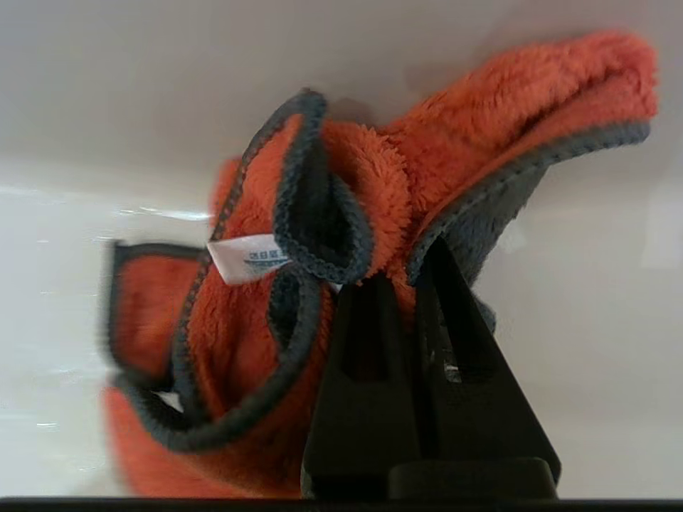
> What's the distance from my viewpoint to the spot at column 34, row 185?
Options: 240 mm | 162 mm
162 mm
> How far is the spot at column 34, row 185 away from the spot at column 60, row 188?
9 mm
> How far from the camera would you say the spot at column 17, row 185 is?
Options: 78 mm | 162 mm
162 mm
> distance camera the spot at column 35, row 174
Options: 307 mm | 1119 mm | 586 mm | 161 mm
161 mm
> The spot at column 35, row 204 from the spot at column 35, row 174, distance?
10 mm
> Distance from the spot at column 17, row 185 to the spot at column 108, row 239?
Options: 11 mm | 20 mm | 35 mm
35 mm
